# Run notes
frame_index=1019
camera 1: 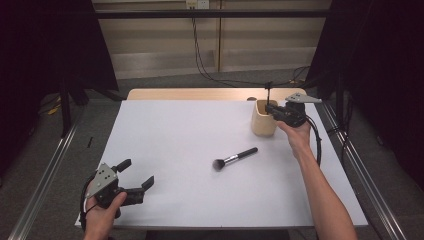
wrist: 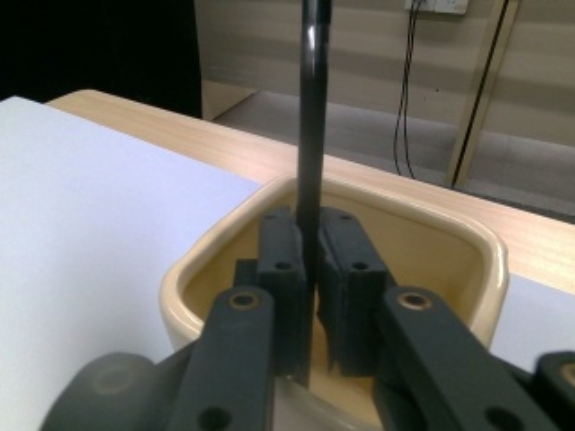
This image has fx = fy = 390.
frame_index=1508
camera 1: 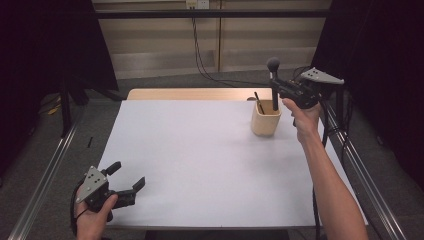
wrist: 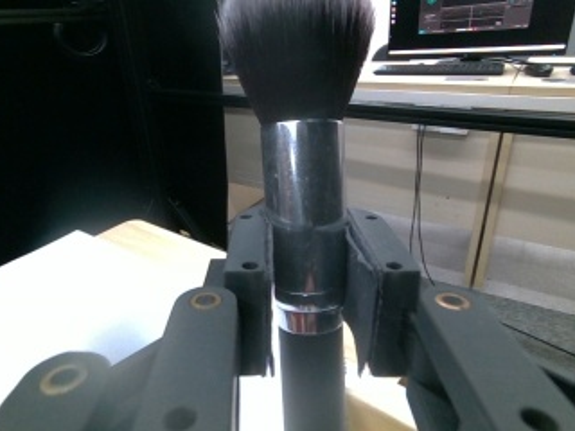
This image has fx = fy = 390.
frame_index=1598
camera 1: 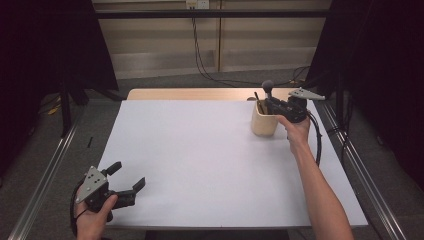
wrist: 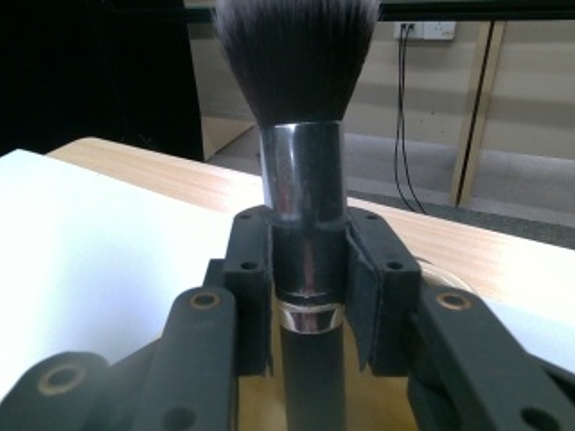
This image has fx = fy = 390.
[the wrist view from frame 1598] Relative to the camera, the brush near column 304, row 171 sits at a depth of 90 mm.
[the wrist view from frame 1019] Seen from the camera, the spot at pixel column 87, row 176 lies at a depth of 352 mm.
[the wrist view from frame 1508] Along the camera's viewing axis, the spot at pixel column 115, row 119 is 1391 mm out.
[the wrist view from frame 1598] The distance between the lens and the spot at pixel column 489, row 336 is 62 mm.
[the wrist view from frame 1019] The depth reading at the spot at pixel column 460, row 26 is 1142 mm.
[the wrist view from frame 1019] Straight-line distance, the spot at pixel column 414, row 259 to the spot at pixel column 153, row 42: 1220 mm.
